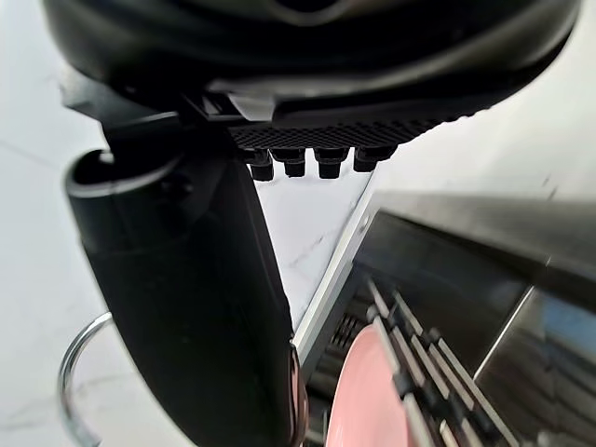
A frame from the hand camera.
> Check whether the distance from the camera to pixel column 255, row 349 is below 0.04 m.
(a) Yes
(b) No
(b)
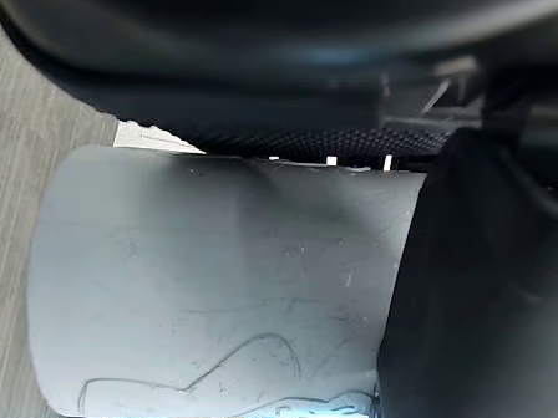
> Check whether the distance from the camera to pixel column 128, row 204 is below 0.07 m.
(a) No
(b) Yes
(a)
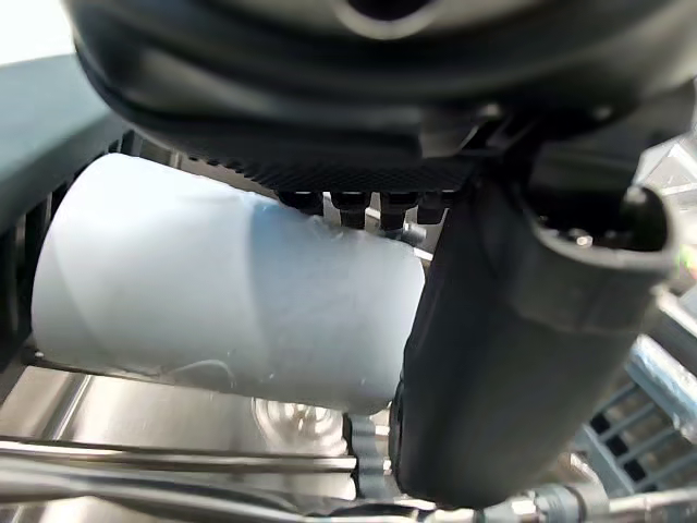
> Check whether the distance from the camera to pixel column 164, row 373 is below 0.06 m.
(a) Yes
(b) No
(b)
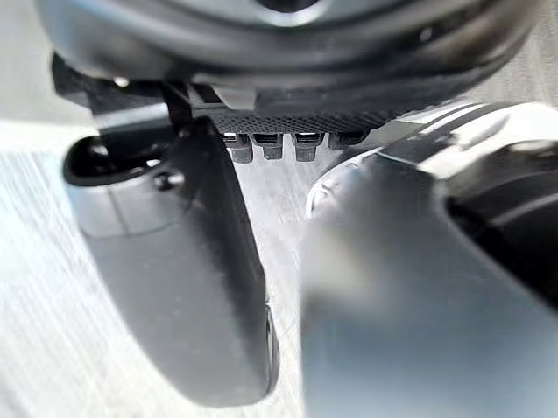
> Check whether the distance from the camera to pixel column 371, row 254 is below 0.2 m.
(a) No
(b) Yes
(b)
